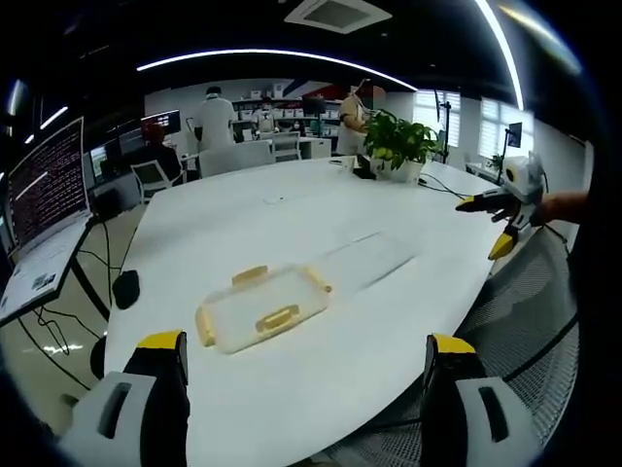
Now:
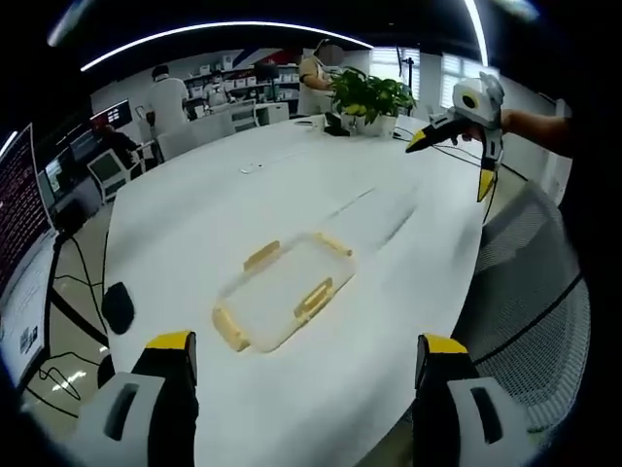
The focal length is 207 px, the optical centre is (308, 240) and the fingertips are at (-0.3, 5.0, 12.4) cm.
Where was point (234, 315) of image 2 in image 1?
[213, 318]
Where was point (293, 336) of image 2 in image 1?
[253, 346]
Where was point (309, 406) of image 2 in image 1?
[253, 406]
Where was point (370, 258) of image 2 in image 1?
[349, 296]
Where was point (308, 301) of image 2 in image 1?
[269, 319]
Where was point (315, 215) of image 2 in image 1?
[312, 250]
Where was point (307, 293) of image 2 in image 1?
[271, 312]
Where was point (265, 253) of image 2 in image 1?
[254, 274]
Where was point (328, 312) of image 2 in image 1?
[291, 335]
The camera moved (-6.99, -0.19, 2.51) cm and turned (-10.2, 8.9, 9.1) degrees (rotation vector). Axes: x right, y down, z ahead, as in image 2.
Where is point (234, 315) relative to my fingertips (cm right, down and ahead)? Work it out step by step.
In image 1: (213, 318)
Lens distortion: too large to triangulate
Depth by eye ≈ 23.1 cm
Right of the camera ≈ -9.1 cm
Down from the camera ≈ 9.2 cm
From the fingertips = (right, down, depth) - fingertips = (-9.1, 9.2, 23.1) - (-0.3, 5.0, 12.4) = (-8.8, 4.2, 10.7) cm
Between the fingers? no
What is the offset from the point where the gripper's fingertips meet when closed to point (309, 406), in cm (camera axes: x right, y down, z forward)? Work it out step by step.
In image 1: (253, 406)
Lens distortion: too large to triangulate
Depth by eye ≈ 15.3 cm
Right of the camera ≈ 0.1 cm
Down from the camera ≈ 16.1 cm
From the fingertips = (right, down, depth) - fingertips = (0.1, 16.1, 15.3) - (-0.3, 5.0, 12.4) = (0.4, 11.1, 2.9) cm
Between the fingers? no
